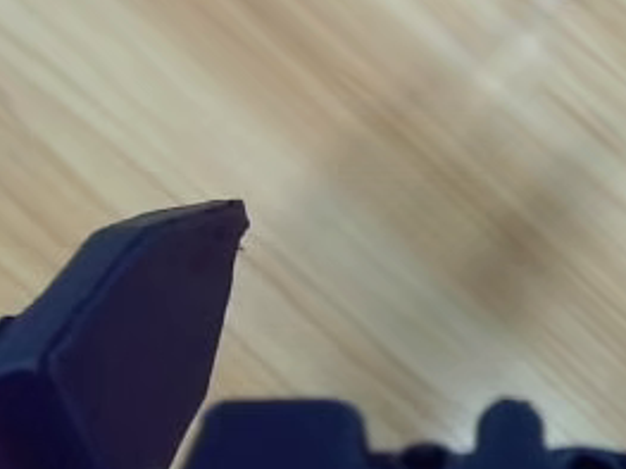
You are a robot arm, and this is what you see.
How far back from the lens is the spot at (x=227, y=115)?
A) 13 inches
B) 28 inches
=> A
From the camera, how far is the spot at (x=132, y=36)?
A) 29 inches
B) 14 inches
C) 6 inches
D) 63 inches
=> B
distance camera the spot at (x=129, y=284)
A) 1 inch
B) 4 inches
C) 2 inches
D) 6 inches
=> B
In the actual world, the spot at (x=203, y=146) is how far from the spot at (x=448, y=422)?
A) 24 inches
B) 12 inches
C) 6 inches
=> C
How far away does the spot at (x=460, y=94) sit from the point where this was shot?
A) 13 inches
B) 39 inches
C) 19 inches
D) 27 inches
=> A
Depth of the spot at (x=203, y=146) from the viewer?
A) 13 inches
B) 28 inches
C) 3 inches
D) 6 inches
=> A
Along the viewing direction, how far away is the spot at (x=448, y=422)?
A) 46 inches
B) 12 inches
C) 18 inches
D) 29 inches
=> B
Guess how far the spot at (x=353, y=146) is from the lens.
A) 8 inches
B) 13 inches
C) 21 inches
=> B
